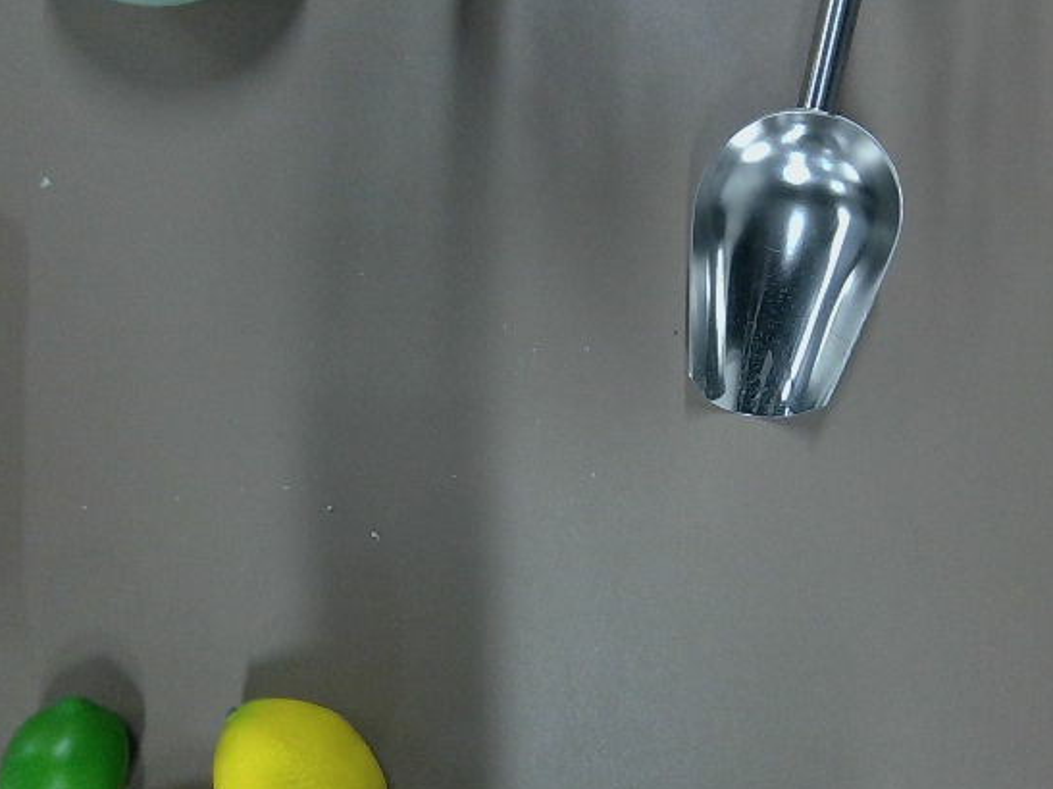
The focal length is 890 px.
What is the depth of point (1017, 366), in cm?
45.3
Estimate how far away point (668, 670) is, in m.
0.447
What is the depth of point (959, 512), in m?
0.450
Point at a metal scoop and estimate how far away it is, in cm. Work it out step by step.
Pixel: (796, 222)
Opposite edges: (737, 133), (900, 198)
Apparent size = √((900 - 737)² + (198 - 133)²) = 175 px
True size ≈ 8.2 cm
Distance from the camera = focal length × true size / apparent size = 890 × 8.2 / 175 = 41.7 cm
